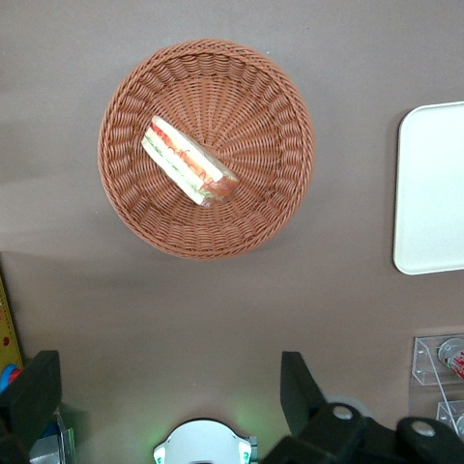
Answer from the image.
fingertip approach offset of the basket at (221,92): 40 centimetres
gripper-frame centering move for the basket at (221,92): 4 centimetres right and 19 centimetres up
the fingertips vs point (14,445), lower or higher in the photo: higher
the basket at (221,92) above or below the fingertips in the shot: above
